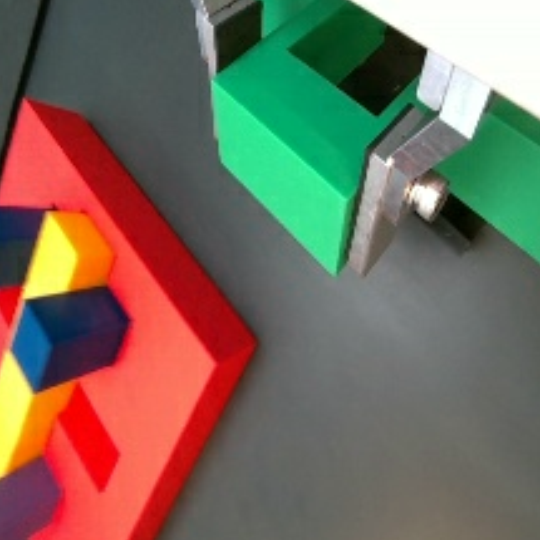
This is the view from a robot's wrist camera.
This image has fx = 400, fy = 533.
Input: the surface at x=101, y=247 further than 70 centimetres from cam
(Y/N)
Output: N
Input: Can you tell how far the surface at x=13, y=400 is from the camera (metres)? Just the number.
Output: 0.287
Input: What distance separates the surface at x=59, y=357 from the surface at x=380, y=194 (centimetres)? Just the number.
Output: 20.0
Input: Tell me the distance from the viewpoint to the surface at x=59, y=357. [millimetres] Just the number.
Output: 228
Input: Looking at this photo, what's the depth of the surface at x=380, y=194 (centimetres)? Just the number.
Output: 11.4
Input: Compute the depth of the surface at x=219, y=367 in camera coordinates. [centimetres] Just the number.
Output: 24.2
